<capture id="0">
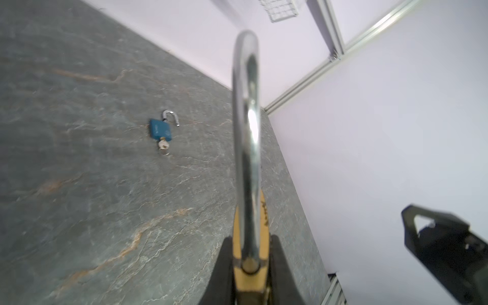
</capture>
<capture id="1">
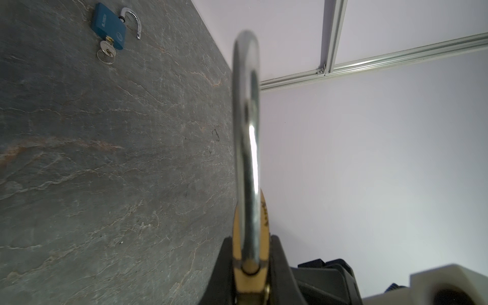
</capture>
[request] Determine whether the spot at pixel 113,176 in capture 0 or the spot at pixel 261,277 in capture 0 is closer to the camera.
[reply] The spot at pixel 261,277 in capture 0
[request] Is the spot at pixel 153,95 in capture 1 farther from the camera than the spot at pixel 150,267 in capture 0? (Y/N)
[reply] Y
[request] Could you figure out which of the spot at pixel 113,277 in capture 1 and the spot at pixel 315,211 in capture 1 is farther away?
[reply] The spot at pixel 315,211 in capture 1
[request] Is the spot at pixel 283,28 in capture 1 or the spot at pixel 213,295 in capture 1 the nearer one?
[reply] The spot at pixel 213,295 in capture 1
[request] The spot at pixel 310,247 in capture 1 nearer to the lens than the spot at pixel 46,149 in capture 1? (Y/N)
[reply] N
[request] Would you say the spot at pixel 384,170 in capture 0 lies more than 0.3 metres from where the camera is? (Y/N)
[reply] Y
